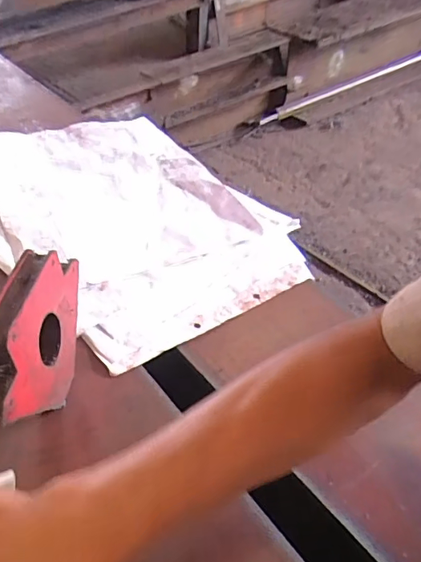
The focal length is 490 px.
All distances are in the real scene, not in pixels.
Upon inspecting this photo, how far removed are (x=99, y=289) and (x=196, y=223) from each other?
0.174 m

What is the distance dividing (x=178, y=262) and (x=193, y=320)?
0.097 meters

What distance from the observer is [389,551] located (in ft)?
1.115

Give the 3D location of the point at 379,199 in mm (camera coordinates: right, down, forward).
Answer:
(761, -350, 2437)

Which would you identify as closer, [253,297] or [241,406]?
[241,406]

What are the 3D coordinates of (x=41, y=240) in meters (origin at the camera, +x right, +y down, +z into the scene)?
(-0.209, -0.047, 0.608)

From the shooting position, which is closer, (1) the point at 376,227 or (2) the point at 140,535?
(2) the point at 140,535

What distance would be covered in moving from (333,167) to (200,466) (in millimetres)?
2485

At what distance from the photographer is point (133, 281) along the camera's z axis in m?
0.553

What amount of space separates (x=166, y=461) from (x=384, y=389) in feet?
0.555

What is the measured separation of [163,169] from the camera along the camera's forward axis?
2.500 feet

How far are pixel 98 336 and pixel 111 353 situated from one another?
2.8cm

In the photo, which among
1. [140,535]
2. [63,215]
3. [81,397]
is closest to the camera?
[140,535]

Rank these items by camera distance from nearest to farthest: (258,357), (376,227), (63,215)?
(258,357), (63,215), (376,227)

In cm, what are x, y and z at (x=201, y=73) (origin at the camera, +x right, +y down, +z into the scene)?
(-5.6, -96.3, 257.4)

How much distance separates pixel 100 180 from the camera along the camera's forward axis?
2.443 ft

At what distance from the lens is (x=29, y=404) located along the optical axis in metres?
0.367

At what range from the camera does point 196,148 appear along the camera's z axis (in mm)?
2883

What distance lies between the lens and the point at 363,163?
2.657 m

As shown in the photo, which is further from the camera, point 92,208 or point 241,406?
point 92,208

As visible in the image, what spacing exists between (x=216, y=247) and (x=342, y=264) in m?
1.590

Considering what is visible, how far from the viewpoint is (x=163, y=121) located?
2.695 metres

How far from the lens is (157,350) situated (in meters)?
0.483
